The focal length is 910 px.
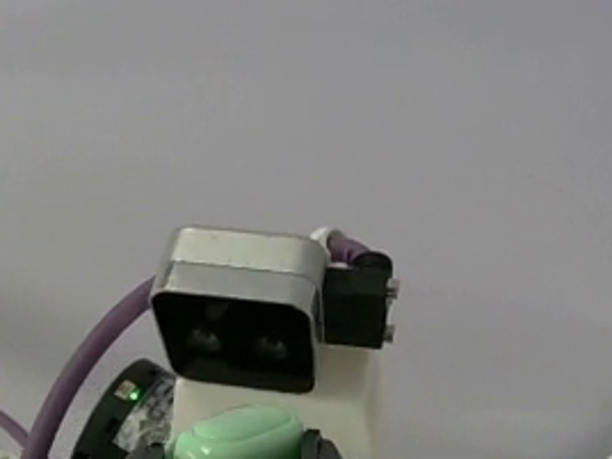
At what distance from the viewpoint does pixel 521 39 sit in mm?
657

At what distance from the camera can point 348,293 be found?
0.710 feet

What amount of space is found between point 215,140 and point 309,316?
479mm

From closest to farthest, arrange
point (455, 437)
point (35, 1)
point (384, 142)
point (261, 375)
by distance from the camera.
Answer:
point (261, 375) < point (35, 1) < point (384, 142) < point (455, 437)

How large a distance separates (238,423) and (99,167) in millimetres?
565

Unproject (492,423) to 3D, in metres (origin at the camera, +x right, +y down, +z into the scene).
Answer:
(0.150, 0.157, 0.721)

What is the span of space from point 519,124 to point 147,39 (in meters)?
0.273

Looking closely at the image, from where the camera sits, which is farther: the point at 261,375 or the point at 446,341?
the point at 446,341

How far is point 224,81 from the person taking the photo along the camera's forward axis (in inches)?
26.30

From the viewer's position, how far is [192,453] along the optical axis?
125mm

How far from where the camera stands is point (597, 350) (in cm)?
70.2

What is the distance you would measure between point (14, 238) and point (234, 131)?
0.596 ft

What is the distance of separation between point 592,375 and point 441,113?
0.237 metres

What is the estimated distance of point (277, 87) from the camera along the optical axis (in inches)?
26.50

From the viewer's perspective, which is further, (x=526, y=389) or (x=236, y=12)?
(x=526, y=389)

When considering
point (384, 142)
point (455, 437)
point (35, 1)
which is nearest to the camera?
point (35, 1)

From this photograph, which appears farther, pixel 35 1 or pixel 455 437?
pixel 455 437

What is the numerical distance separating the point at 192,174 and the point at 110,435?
0.393 metres

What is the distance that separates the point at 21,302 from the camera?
0.685 metres

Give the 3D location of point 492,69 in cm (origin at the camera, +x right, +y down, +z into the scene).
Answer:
(13.1, -11.1, 66.3)

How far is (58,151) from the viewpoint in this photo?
2.188ft

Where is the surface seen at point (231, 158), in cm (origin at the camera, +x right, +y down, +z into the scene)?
(-5.6, -5.1, 68.4)

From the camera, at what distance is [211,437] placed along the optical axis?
0.128 m
